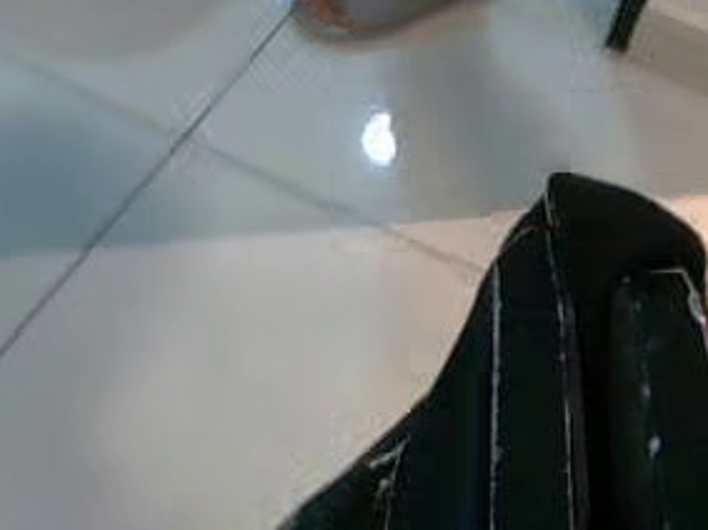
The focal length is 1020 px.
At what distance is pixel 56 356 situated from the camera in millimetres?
976

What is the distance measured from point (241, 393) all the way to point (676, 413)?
0.897 m

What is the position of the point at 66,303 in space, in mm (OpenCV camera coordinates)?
(-263, 32, 1001)

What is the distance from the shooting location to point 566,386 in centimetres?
7.8

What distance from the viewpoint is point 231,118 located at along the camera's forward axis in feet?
3.662

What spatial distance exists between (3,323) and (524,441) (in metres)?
0.973

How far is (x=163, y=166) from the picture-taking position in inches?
42.57

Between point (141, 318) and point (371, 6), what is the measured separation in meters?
0.426

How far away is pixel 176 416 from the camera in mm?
947

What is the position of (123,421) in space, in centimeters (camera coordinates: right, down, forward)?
(-19.7, 13.2, 94.6)

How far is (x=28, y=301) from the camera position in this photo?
1002 mm

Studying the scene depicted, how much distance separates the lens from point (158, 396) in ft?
3.138

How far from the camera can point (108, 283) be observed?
1.012 metres

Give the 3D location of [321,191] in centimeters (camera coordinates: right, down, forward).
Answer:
(-3.3, -7.8, 106.8)

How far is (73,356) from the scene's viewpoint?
38.41 inches
